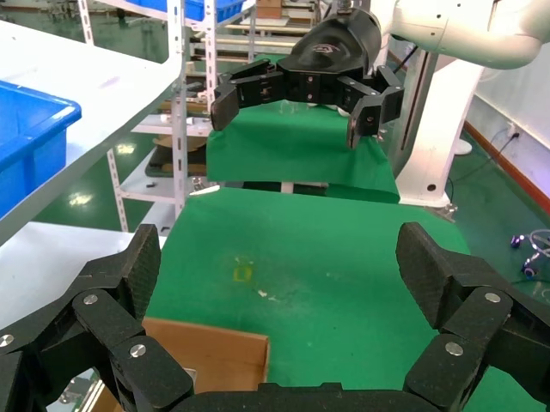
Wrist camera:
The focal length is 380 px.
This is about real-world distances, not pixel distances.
d(the spot at pixel <174, 263>, the spot at pixel <138, 196>): 114.1 cm.
distance between the spot at pixel <372, 259> and the spot at pixel <363, 284>: 7.6 cm.
range the spot at pixel <329, 63> to the spot at pixel <371, 124>: 8.8 cm.
camera depth of the spot at pixel <174, 263>: 66.9 cm.
